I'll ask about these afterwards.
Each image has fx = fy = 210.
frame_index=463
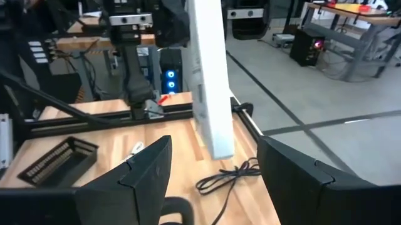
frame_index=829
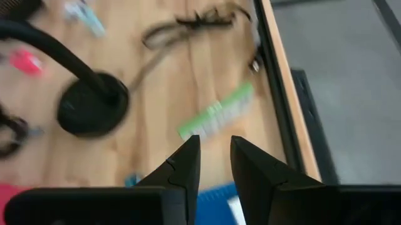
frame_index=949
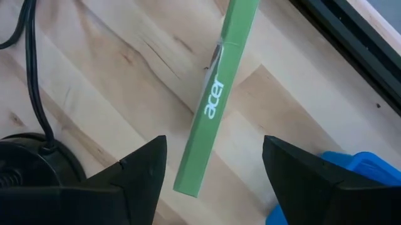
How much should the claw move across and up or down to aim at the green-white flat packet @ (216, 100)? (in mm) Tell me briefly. Move 3 mm left and 24 mm up to align with the green-white flat packet @ (216, 100).
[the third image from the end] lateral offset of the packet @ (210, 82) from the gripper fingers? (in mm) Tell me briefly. Should be 5 mm left.
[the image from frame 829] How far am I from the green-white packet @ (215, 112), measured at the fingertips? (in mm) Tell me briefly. roughly 154 mm
